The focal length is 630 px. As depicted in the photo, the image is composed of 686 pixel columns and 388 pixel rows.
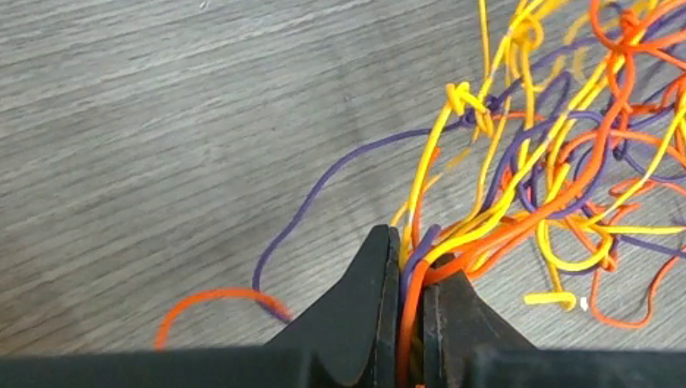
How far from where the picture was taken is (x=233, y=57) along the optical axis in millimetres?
206

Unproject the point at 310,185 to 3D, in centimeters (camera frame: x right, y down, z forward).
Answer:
(-1.0, -0.3, 21.4)

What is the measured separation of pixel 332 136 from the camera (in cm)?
21.7

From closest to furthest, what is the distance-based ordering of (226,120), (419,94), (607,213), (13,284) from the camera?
1. (13,284)
2. (226,120)
3. (419,94)
4. (607,213)

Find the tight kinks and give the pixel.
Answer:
(463, 100)

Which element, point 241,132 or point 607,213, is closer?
point 241,132

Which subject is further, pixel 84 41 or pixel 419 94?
pixel 419 94

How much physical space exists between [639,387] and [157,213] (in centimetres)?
18.0

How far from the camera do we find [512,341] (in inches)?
3.35

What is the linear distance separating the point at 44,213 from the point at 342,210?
3.44 inches

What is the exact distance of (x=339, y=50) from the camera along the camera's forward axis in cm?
21.8

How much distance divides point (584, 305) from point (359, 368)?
0.207 meters

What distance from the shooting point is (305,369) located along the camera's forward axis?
4.1 cm

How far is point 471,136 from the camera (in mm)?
237

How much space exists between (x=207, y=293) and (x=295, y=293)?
28 mm

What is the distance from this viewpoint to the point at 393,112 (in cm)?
22.5

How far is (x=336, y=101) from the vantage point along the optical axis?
0.218 m

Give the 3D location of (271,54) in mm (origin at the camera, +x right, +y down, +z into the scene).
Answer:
(-22, -45, 210)
